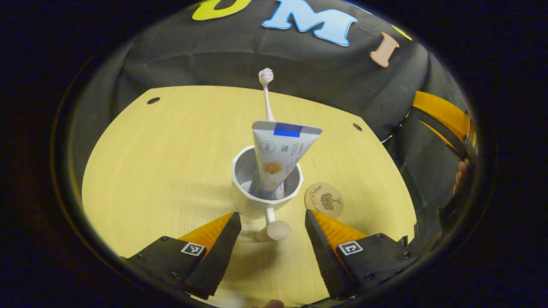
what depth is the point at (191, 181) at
The camera is 0.216 m from the point at (191, 181).
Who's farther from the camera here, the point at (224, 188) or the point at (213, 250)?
The point at (224, 188), I'd say.
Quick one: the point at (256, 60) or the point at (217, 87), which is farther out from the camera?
That would be the point at (217, 87).
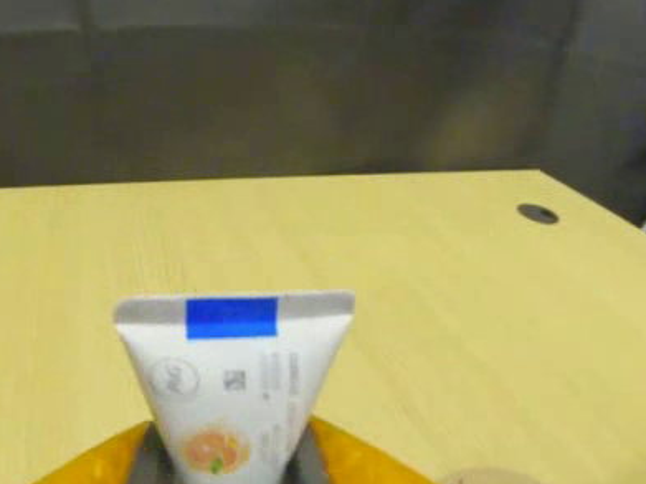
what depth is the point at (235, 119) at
The camera is 0.600 m from the point at (235, 119).
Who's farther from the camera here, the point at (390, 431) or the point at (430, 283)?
The point at (430, 283), I'd say.
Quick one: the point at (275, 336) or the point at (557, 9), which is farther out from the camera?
That would be the point at (557, 9).
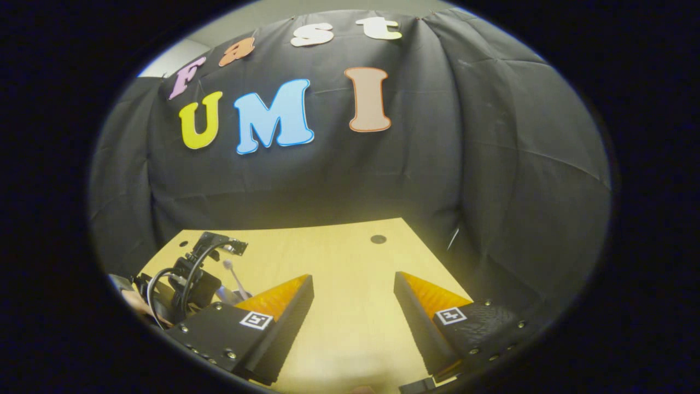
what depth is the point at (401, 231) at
The camera is 0.613 m from the point at (401, 231).
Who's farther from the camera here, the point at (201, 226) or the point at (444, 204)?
The point at (201, 226), I'd say.
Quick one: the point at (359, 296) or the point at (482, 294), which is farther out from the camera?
That would be the point at (482, 294).
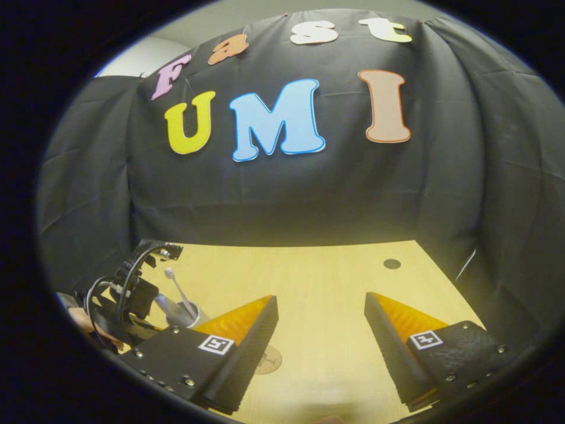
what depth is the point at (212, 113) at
The camera is 0.669 m from the point at (212, 113).
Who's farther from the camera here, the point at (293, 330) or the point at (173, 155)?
The point at (173, 155), I'd say.
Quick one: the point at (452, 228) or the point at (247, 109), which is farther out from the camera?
That would be the point at (247, 109).
